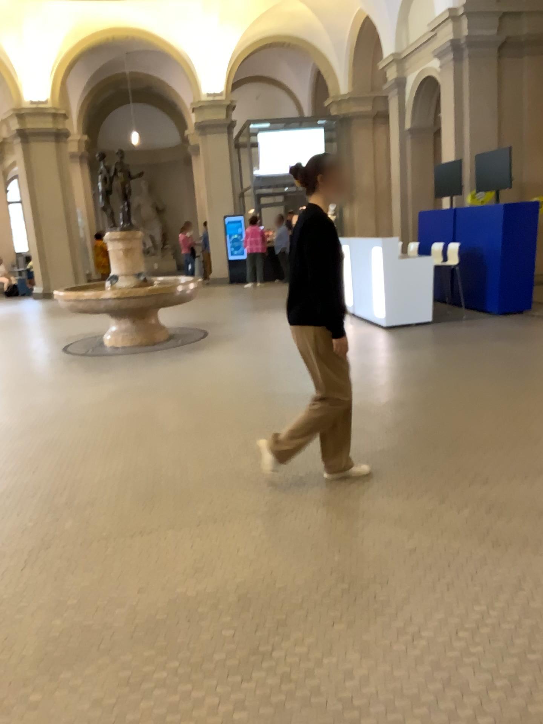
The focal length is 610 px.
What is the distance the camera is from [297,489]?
3285mm

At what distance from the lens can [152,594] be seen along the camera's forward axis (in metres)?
2.44

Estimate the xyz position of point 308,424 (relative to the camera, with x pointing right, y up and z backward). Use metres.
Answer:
(0.19, -0.34, -3.18)

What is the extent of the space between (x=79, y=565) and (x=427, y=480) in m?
1.81

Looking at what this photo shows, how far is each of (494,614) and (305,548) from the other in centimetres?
83

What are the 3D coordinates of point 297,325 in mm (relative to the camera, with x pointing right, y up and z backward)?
(123, 175, -3068)

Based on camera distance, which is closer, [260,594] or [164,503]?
[260,594]

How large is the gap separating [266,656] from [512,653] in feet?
2.64

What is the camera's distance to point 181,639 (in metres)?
2.16

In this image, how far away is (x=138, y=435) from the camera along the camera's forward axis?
4.35 metres

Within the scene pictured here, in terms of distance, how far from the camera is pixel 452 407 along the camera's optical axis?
177 inches

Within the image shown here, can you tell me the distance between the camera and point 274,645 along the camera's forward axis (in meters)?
2.09

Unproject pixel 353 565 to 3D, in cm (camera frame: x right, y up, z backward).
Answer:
(34, -86, -254)

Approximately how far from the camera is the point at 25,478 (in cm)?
375

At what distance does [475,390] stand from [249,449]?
2.02 meters

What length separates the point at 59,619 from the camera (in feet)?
7.64

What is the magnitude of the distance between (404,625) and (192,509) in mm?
1351

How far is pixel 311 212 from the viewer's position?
115 inches

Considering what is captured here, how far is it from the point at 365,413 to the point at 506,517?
5.82 feet
